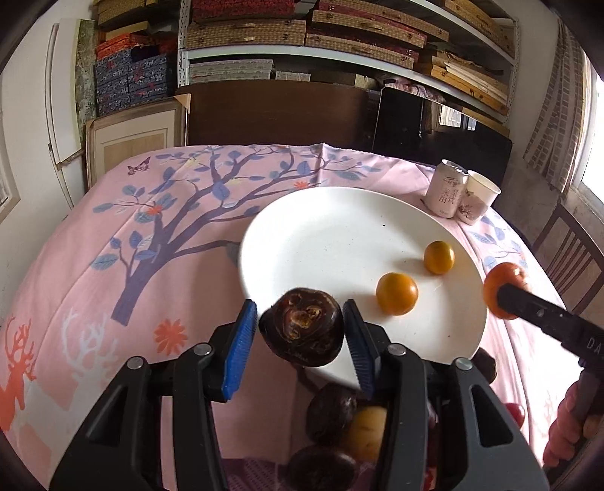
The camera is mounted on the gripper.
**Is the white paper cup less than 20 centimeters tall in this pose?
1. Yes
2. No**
1

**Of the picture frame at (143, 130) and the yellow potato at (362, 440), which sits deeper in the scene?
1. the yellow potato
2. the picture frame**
2

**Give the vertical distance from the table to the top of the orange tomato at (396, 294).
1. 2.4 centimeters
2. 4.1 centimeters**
2

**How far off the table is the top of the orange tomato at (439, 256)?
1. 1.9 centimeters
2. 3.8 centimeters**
2

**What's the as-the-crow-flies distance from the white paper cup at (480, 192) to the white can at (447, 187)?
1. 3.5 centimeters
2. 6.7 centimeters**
2

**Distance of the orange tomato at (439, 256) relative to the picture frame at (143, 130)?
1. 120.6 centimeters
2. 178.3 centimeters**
1

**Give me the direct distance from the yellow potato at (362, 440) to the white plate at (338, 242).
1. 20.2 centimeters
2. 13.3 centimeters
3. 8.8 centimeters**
1

